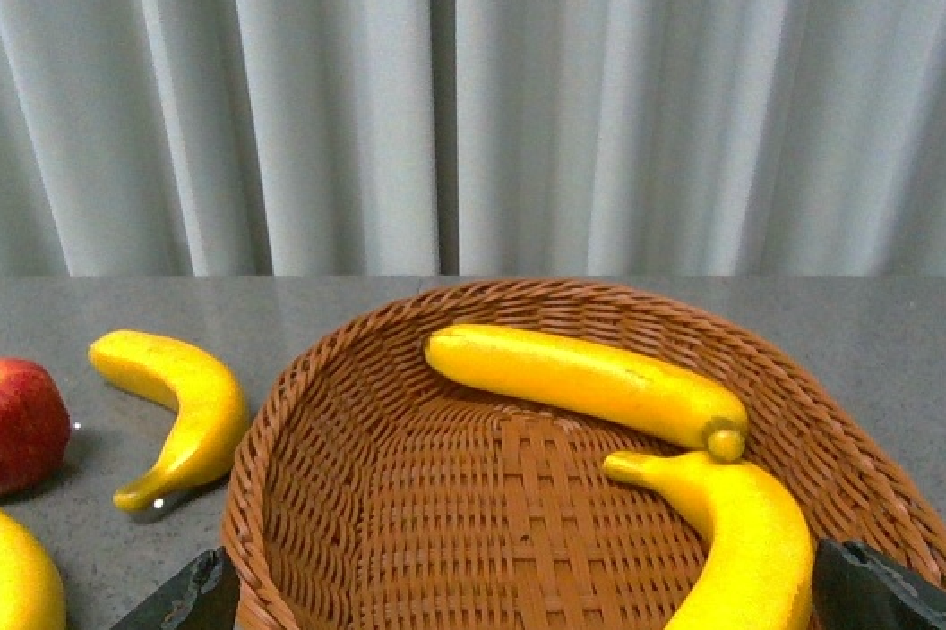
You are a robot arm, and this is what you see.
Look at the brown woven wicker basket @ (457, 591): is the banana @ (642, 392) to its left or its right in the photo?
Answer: Right
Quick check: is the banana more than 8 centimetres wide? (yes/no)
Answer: No
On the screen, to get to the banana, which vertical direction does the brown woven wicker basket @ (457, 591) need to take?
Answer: Up
